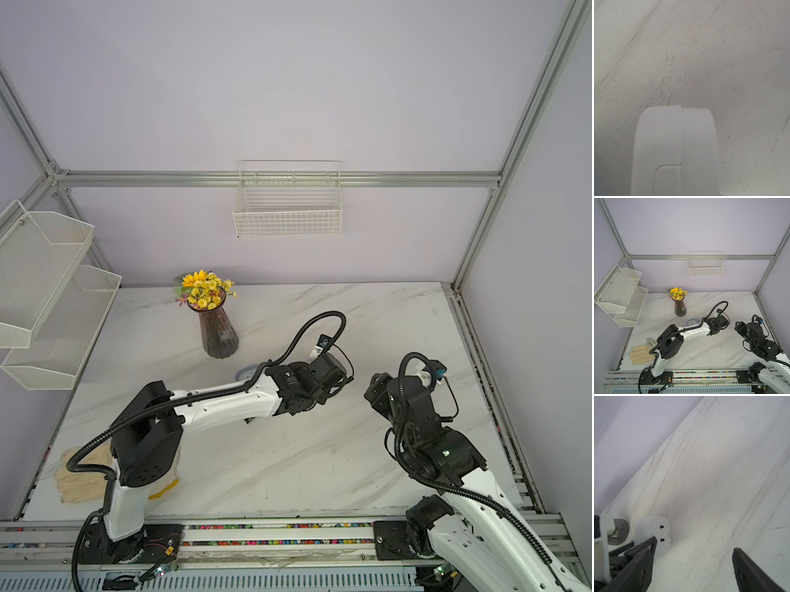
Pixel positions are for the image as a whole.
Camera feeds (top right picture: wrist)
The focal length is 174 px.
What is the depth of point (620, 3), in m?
0.272
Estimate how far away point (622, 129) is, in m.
0.214
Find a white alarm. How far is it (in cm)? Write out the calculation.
Location: (674, 156)
Opposite edges: (630, 184), (719, 184)
Span in the image = 719 - 630 = 89 px
True span ≈ 3.8 cm
Distance from the camera = focal length · true span / span in the image = 174 · 3.8 / 89 = 7.4 cm
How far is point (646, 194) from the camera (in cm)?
7.3
